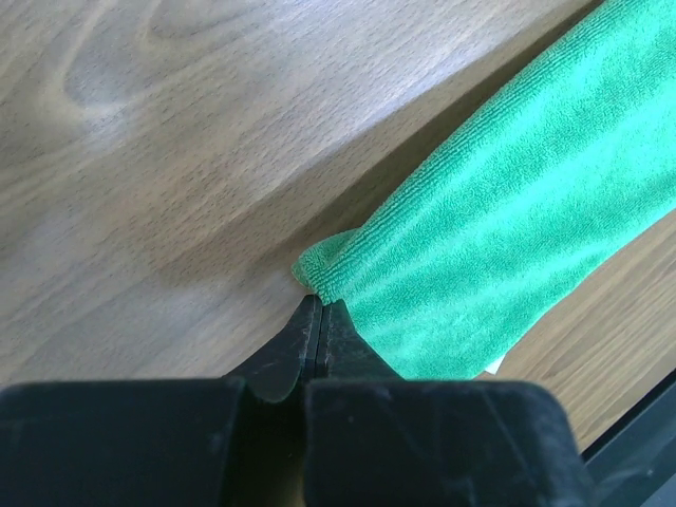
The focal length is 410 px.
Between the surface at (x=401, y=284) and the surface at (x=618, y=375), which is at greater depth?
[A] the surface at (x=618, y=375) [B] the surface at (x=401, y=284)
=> [A]
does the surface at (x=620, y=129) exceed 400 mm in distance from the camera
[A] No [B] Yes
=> [A]
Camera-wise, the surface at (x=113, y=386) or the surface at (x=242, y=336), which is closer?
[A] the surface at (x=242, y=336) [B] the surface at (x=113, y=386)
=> [B]
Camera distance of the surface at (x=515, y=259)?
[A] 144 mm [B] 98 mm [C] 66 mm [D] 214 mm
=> [D]
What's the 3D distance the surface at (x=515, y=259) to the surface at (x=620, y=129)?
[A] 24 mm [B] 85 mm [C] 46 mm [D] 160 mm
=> [B]
